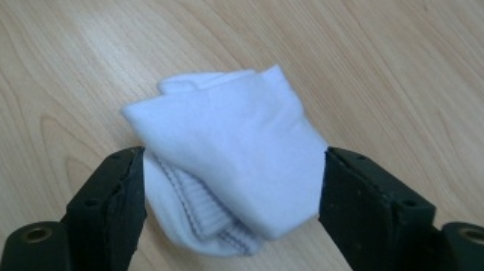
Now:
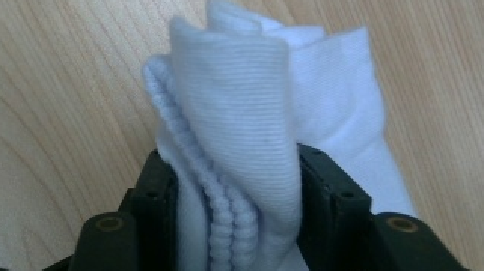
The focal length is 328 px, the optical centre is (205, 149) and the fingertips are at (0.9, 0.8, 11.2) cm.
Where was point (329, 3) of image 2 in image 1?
[263, 57]
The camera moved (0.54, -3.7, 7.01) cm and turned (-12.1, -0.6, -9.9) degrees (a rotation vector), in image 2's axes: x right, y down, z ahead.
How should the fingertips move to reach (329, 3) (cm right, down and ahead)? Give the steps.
Match in image 1: (263, 57)
Lens distortion: small
With the camera's turn undone = (263, 57) rotated by (12.1, 0.6, 9.9) degrees = (294, -10)
Disparity in x = 294 - 329 = -35 px
Pixels from centre = 294 - 205 = 89 px
Depth = (focal length · move right - pixels from centre · move ahead) / disparity = (328 · 0.54 - 89 · 7.01) / (-35) = (177.12 - 623.89) / (-35) = -446.77 / (-35) = 12.8 cm
Right of the camera = (x - centre x) · depth / focal length = (329 - 205) · 12.8 / 328 = 4.8 cm
Down from the camera = (y - centre y) · depth / focal length = (3 - 149) · 12.8 / 328 = -5.7 cm
From the fingertips = (right, down, depth) - fingertips = (4.8, -5.7, 12.8) - (0.9, 0.8, 11.2) = (3.9, -6.5, 1.6) cm
If I closed now, would that point be between the fingertips? no
